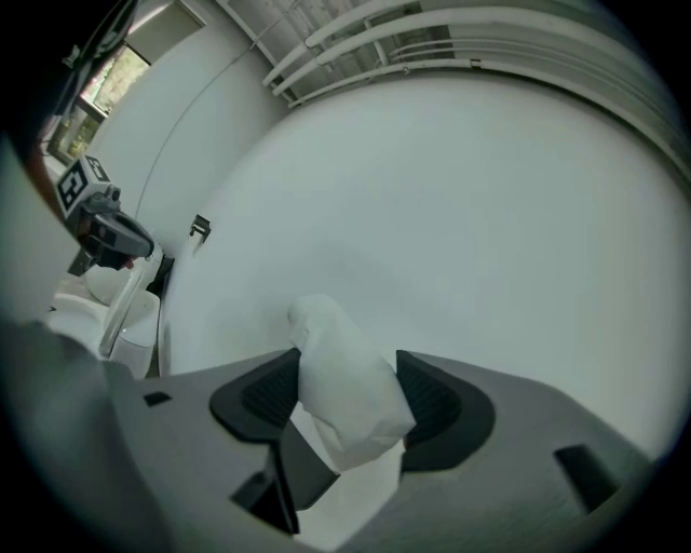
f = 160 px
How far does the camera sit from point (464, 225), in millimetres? 212
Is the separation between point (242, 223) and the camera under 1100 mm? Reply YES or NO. YES
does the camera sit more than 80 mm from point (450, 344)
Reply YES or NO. YES
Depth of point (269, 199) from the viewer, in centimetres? 51.3
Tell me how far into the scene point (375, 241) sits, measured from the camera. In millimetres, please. 268
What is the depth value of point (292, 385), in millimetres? 82
